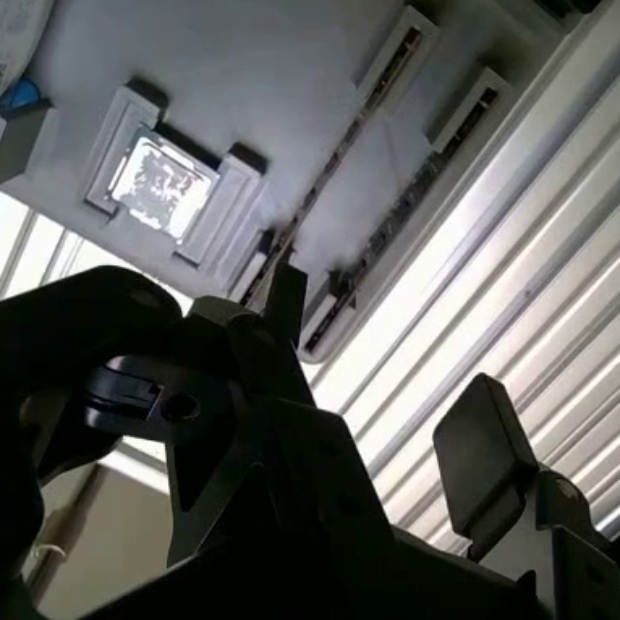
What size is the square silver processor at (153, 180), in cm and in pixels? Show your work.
True size ≈ 3.7 cm
Opposite edges: (122, 161), (200, 209)
Size in the image = √((200 - 122)² + (209 - 161)²) = 92 px
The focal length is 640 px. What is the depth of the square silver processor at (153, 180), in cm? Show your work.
Depth = focal length × true size / size in the image = 640 × 3.7 / 92 = 25.7 cm
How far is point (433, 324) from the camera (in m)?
0.322
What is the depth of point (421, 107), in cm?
26.2
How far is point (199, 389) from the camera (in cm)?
10.3
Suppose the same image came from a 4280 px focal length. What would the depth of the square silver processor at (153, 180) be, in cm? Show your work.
Depth = focal length × true size / size in the image = 4280 × 3.7 / 92 = 172.1 cm
